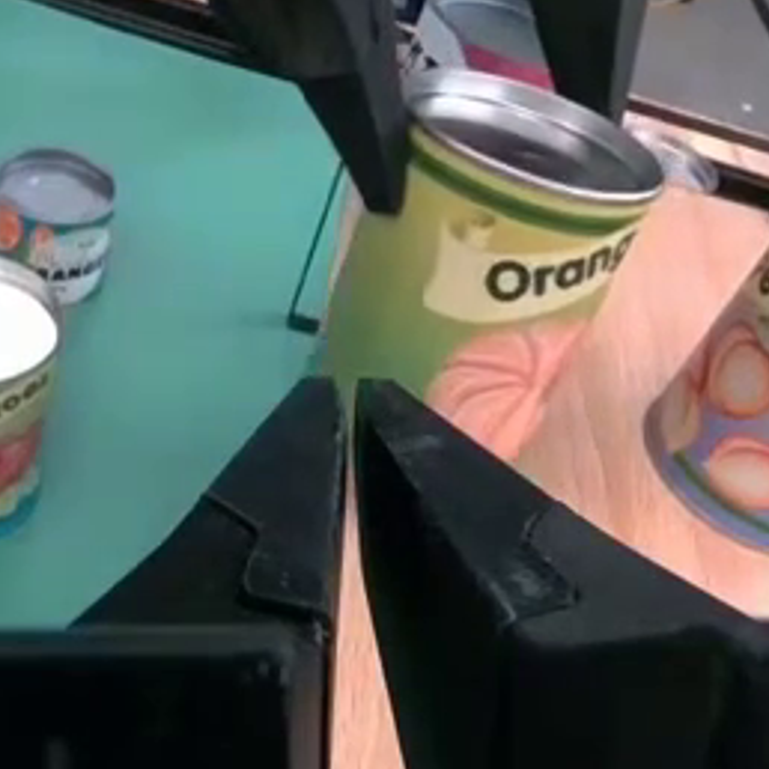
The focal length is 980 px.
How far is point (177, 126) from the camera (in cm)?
64.7
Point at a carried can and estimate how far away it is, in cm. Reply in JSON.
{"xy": [475, 275], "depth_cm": 22.4}
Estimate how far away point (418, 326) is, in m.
0.238
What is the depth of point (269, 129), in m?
0.669
